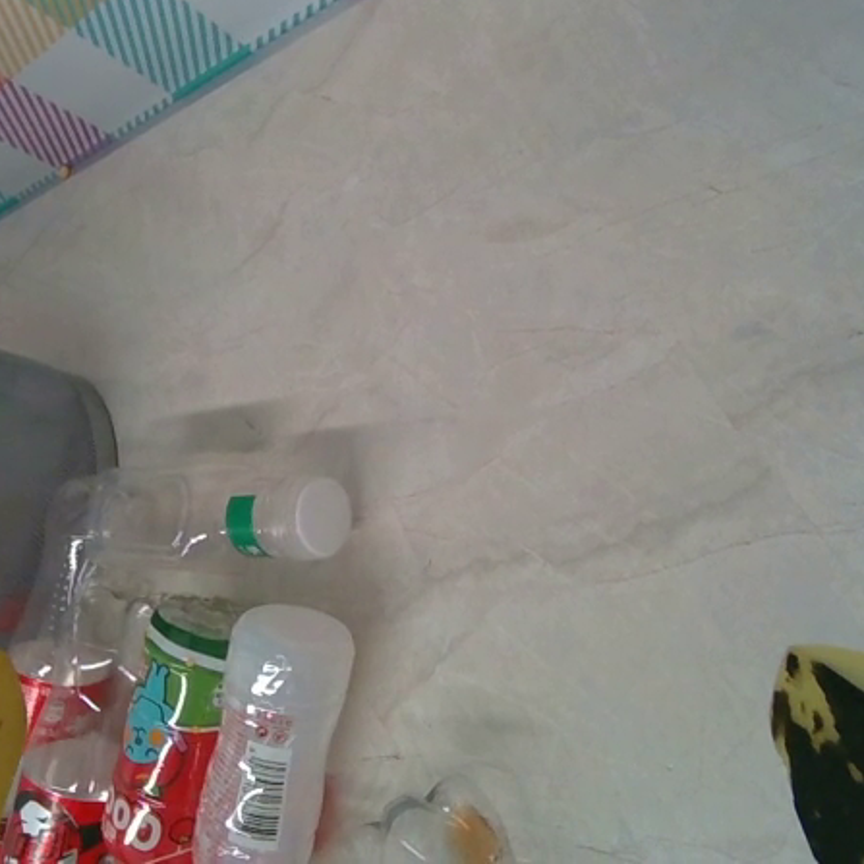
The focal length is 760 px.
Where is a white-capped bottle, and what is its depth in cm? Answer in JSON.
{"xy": [290, 652], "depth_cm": 33.6}
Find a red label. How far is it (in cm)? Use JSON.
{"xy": [51, 826], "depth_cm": 38.5}
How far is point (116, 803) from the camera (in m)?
0.360
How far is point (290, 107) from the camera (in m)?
0.485
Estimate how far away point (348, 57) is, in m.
0.458
